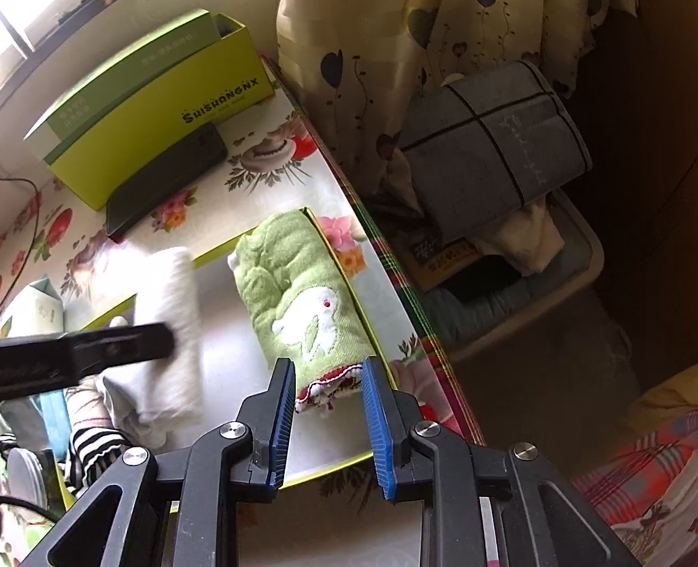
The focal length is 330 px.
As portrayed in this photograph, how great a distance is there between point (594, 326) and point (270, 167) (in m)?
0.891

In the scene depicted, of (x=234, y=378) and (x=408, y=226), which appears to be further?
(x=408, y=226)

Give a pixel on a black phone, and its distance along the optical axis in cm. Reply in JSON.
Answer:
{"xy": [163, 177], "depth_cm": 29.2}

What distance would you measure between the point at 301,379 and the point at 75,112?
345 mm

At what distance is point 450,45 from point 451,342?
0.556 meters

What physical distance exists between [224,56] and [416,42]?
0.200 metres

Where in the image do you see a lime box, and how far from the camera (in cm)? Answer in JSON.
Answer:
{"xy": [151, 102], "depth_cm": 26.0}

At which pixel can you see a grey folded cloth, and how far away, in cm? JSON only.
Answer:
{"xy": [491, 140], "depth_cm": 43.2}

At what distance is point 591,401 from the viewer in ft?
2.072

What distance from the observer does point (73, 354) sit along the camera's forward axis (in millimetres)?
88

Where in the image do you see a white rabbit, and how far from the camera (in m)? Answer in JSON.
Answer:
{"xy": [305, 297], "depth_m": 0.167}

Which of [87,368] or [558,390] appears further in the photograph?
[558,390]

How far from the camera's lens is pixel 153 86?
9.67 inches

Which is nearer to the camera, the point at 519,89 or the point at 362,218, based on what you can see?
the point at 362,218

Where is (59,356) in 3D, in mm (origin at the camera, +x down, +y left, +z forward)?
(27, 104, 80)

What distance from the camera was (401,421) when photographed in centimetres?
8.4

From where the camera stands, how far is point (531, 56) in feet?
1.431

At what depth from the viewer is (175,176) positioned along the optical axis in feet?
0.945

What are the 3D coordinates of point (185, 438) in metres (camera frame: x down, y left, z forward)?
(0.107, 0.111, 0.186)

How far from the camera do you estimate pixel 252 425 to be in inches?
3.14

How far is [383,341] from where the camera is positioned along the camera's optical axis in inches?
7.51
